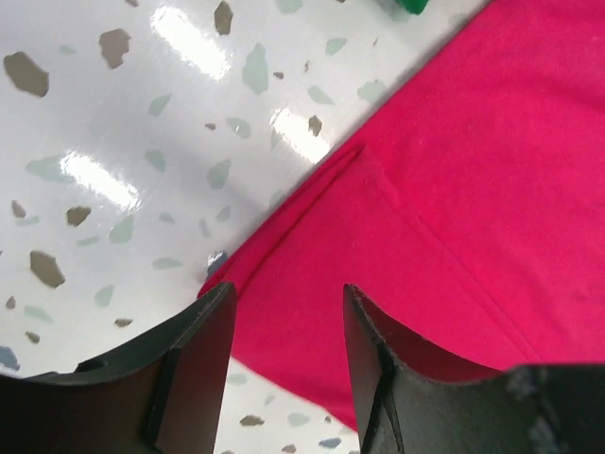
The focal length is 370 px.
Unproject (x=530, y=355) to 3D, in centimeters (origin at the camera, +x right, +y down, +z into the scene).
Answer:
(16.5, 9.3, 27.0)

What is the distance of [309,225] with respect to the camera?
0.674 ft

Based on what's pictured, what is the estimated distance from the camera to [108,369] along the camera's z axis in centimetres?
6.7

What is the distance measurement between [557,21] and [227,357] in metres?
0.241

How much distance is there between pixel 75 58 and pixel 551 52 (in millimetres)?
245

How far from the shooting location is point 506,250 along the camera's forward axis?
0.239 m

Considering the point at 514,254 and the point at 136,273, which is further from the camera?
the point at 514,254

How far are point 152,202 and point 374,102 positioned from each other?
0.126m

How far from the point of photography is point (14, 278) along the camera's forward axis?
18.2 centimetres

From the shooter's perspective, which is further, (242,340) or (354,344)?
(242,340)

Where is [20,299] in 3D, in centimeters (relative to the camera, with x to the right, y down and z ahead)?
(-14.7, 3.5, 18.6)

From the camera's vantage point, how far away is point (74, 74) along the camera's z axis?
0.163 m

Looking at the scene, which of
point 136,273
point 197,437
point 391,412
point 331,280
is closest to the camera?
point 391,412

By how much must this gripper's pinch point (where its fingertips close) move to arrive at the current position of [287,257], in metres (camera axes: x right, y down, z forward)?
(-0.004, -0.009, 0.060)

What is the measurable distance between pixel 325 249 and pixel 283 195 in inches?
1.57

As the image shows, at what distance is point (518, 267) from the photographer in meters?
0.245

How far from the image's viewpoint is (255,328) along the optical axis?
213mm

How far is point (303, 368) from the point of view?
22.9cm

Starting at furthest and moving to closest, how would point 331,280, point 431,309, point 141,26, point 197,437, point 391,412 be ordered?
point 431,309, point 331,280, point 141,26, point 197,437, point 391,412

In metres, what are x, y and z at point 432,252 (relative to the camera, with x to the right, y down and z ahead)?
(0.076, 0.014, 0.227)

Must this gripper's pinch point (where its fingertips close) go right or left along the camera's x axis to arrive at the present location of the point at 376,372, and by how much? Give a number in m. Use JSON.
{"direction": "right", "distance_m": 0.023}

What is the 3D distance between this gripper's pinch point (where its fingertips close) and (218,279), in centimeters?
6.9

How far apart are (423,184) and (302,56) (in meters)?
0.097

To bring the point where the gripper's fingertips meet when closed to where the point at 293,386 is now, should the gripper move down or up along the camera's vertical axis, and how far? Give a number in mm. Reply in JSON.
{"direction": "down", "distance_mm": 75}

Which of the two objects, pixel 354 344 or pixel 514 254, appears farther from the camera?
pixel 514 254

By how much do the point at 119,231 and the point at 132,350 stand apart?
12.3 cm

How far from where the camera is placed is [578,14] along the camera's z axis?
0.663ft
